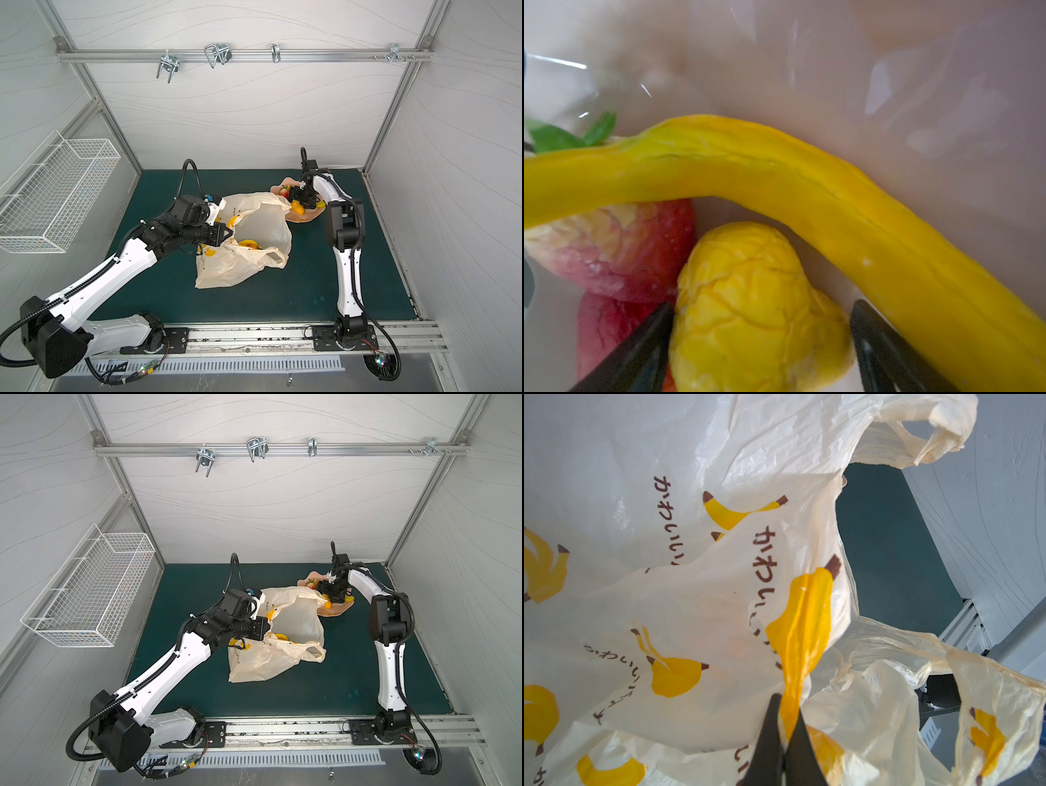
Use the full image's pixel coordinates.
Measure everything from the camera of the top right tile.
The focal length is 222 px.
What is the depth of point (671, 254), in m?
0.08
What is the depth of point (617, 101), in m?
0.08
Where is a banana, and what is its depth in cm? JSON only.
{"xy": [777, 175], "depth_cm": 6.9}
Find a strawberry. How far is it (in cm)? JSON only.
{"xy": [640, 242], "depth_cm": 7.4}
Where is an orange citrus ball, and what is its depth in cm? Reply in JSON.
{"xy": [736, 271], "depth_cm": 7.1}
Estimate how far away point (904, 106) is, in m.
0.07
